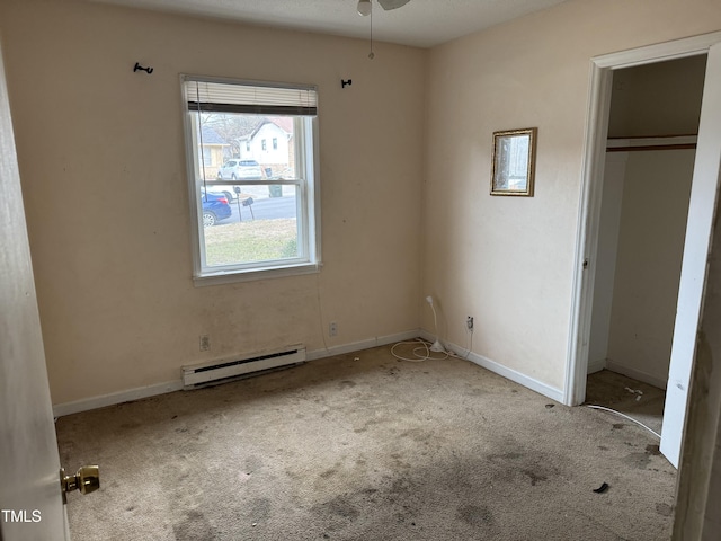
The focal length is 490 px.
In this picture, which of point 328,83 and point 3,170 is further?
point 328,83

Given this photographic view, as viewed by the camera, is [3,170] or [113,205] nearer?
[3,170]

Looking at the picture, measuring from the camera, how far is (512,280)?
140 inches

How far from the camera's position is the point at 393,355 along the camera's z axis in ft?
13.4

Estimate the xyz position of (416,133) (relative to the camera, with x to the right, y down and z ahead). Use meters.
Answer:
(0.47, -1.16, 4.11)

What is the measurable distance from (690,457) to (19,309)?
2.64 ft

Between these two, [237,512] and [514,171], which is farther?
[514,171]

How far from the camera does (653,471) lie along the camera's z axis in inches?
97.8

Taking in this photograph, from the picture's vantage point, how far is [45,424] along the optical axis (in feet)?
2.69

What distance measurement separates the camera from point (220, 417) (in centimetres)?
306

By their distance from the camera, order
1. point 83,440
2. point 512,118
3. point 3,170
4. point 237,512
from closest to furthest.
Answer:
1. point 3,170
2. point 237,512
3. point 83,440
4. point 512,118

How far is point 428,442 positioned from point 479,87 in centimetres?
251

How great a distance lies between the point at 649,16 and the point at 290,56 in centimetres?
222

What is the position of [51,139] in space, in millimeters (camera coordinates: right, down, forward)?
(-1800, -764, 2832)

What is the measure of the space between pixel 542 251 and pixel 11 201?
314 centimetres

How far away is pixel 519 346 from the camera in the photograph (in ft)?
11.6

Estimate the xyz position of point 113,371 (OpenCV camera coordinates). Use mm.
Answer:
(-1642, 669, 3230)

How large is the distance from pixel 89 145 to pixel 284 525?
2.42 metres

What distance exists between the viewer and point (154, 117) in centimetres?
310

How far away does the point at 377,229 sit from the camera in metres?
4.10

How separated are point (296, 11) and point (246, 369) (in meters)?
2.47

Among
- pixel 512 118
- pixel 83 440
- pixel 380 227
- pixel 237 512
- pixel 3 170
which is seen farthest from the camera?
pixel 380 227

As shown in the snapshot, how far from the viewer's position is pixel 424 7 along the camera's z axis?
298cm
